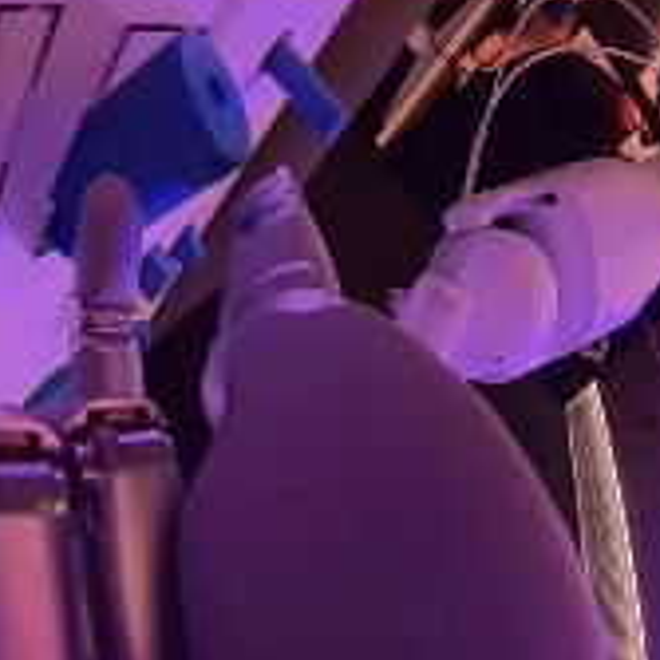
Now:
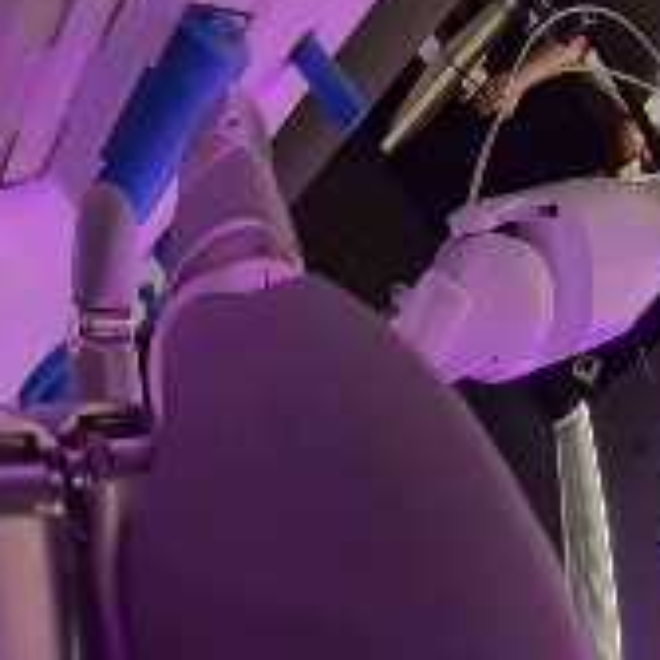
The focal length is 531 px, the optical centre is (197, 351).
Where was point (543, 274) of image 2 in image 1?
[544, 267]
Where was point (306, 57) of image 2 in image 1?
[280, 65]
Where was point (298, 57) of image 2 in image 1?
[271, 65]
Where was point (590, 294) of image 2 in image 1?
[594, 283]
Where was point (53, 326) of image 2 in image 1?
[34, 364]
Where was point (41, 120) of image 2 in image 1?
out of view
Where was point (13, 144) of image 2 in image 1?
out of view
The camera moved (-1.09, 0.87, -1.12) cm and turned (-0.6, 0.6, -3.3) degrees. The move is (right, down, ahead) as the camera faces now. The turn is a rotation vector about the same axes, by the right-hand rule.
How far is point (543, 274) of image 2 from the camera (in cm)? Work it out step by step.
Match in image 1: (544, 267)
Lens distortion: too large to triangulate
Depth ≈ 32.1 cm
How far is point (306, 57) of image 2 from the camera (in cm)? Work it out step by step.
Match in image 1: (280, 65)
Lens distortion: too large to triangulate
Depth ≈ 23.0 cm
